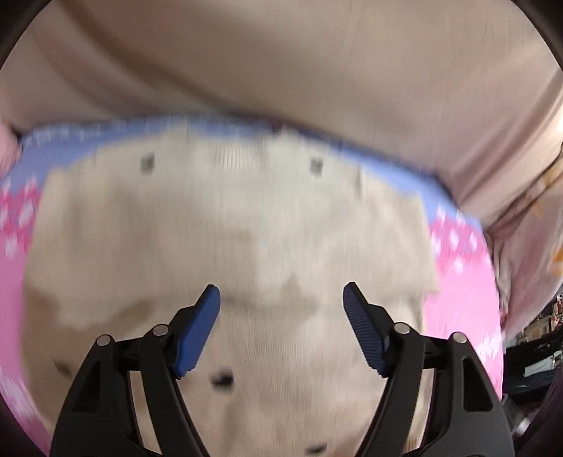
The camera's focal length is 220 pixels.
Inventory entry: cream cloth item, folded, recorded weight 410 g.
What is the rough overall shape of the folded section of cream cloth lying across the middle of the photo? Roughly a wide rectangle
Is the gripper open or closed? The gripper is open, with a wide gap between its two fingers.
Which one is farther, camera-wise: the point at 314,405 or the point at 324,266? the point at 324,266
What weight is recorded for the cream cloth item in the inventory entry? 410 g
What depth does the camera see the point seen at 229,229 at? about 8.0 inches
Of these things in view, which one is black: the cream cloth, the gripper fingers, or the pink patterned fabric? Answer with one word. Gripper
